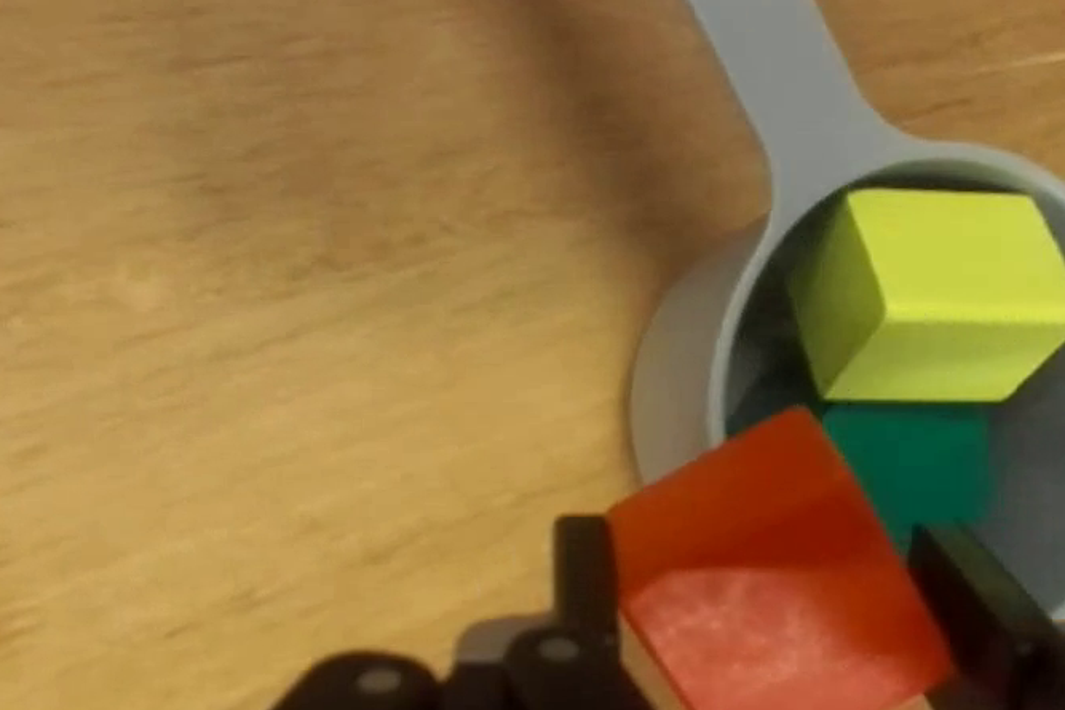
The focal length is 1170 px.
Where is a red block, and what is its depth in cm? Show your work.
Location: (779, 597)
Endpoints: (657, 661), (885, 533)
Size in pixels = √((885 − 657)² + (661 − 533)²) = 261 px
Real size ≈ 3.6 cm
Depth = focal length × real size / size in pixels = 1170 × 3.6 / 261 = 16.1 cm
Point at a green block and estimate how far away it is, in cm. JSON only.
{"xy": [917, 461], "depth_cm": 22.0}
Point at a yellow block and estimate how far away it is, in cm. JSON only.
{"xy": [955, 302], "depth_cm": 18.2}
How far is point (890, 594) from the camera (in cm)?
15.9
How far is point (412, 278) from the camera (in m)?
0.227
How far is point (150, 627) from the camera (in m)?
0.217
